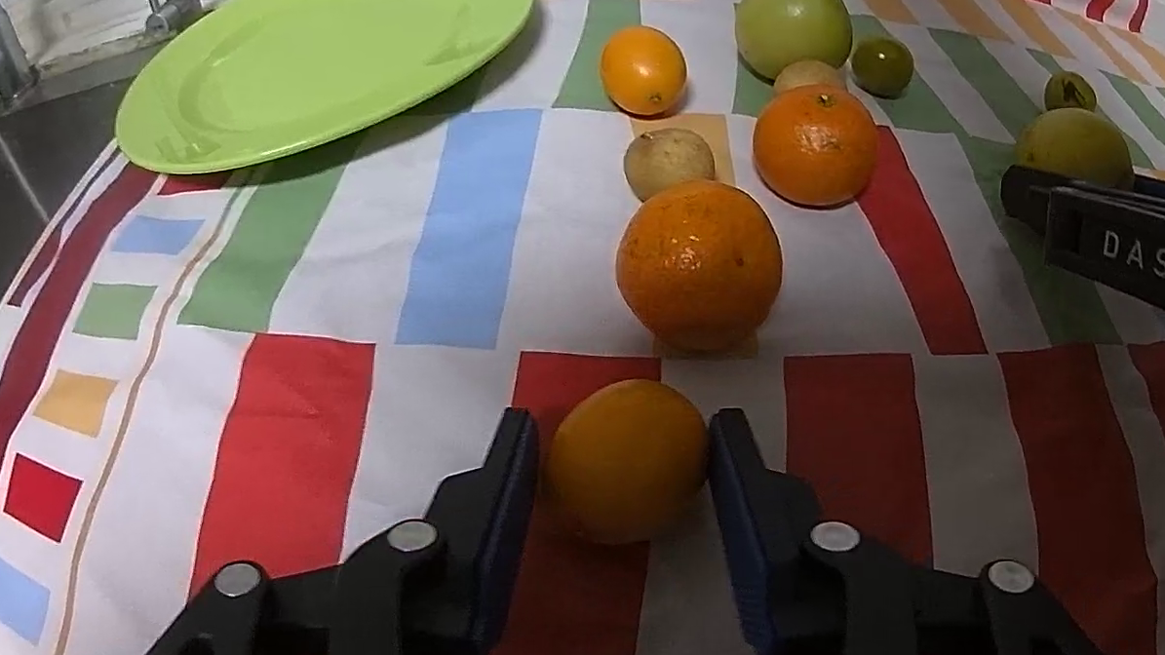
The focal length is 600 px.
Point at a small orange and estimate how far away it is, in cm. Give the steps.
Location: (641, 65)
Edges: (600, 71), (685, 71)
Size in pixels = 685 - 600 = 85 px
Actual size ~ 3.2 cm
Distance = focal length * actual size / size in pixels = 600 * 3.2 / 85 = 22.6 cm
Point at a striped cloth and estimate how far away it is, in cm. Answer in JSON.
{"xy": [257, 365], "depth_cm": 14.6}
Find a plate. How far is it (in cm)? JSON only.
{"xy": [323, 52], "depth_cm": 25.9}
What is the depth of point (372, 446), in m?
0.133
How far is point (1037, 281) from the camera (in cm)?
17.0
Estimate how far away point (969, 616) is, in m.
0.062
